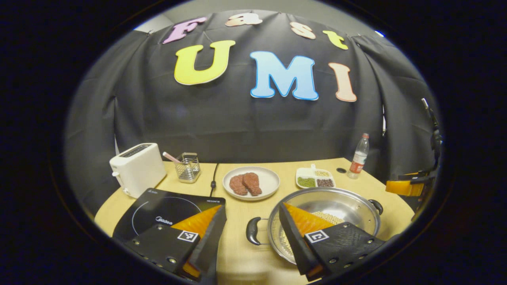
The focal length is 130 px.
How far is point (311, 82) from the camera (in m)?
0.573
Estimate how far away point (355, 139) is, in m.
0.685
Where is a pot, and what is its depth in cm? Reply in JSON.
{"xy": [335, 201], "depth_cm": 26.9}
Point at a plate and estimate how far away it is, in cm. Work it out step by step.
Pixel: (268, 177)
Edge pixels: (222, 183), (279, 183)
Apparent size = 279 − 222 = 57 px
Real size ≈ 21.5 cm
Distance from the camera = focal length × real size ÷ apparent size = 130 × 21.5 ÷ 57 = 49.0 cm
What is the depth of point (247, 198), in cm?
36.4
